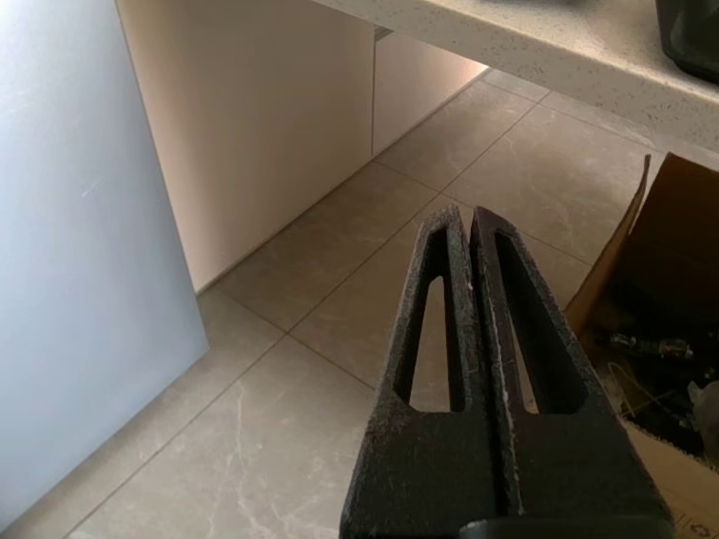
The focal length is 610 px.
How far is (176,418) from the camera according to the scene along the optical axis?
1.242 metres

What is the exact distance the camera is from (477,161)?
1787mm

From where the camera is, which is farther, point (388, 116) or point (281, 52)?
point (388, 116)

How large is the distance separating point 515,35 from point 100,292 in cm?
75.8

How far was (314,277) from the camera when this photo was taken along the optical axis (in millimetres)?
1486

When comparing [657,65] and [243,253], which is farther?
[243,253]

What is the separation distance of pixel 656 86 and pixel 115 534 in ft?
3.599

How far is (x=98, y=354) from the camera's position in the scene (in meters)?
1.049

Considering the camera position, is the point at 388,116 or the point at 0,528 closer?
the point at 0,528

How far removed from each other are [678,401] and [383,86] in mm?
1008

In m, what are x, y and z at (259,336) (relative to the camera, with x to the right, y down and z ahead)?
(-0.214, 0.144, 1.371)

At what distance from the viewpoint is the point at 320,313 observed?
1.412 metres

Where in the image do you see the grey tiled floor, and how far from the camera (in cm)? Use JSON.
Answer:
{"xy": [261, 434], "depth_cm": 122.1}

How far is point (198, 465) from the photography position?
1.183 metres

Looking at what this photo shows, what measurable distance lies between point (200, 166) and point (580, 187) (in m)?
1.077

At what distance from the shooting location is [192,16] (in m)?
1.003

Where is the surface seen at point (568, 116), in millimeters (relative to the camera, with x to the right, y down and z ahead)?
(688, -503, 1944)

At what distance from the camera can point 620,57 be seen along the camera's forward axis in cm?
46.2
